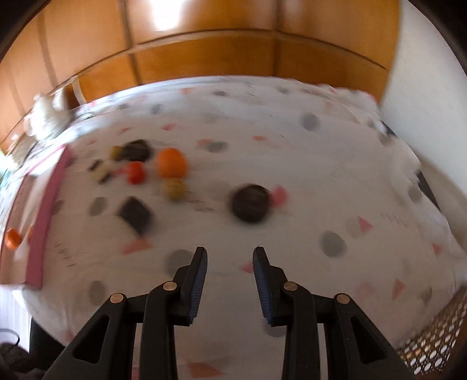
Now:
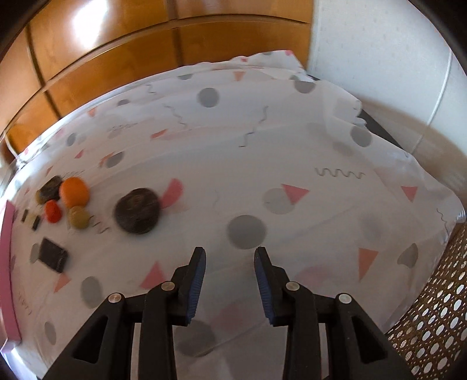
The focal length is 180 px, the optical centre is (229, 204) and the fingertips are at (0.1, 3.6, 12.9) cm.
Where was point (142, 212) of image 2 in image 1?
[262, 206]
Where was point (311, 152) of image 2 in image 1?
[378, 196]
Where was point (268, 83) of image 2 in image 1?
[358, 127]
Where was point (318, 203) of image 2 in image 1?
[377, 238]
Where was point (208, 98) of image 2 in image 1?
[308, 123]
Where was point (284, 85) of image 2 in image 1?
[370, 134]
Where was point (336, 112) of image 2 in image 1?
[401, 169]
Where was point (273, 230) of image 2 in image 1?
[349, 249]
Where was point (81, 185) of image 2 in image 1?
[184, 160]
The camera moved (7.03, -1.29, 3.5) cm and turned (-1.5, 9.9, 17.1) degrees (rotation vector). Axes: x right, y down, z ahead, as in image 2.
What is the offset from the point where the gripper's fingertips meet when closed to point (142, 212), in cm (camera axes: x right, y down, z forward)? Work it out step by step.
Same point in image 1: (262, 206)
Lens distortion: too large to triangulate
Depth ~ 13.2 cm
Right of the camera ~ -7.0 cm
Down from the camera ~ 0.6 cm
Offset = (right, down, depth) - fingertips = (-7.0, 0.6, 13.2) - (0.1, 3.6, 12.9) = (-7.1, -3.0, 0.3) cm
Between the fingers? no
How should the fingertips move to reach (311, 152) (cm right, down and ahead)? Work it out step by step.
Same point in image 1: (378, 196)
Lens distortion: too large to triangulate
Depth ~ 19.0 cm
Right of the camera ~ 9.7 cm
Down from the camera ~ -6.1 cm
Offset = (right, down, depth) - fingertips = (9.7, -6.1, 19.0) - (0.1, 3.6, 12.9) = (9.6, -9.7, 6.1) cm
Between the fingers? no
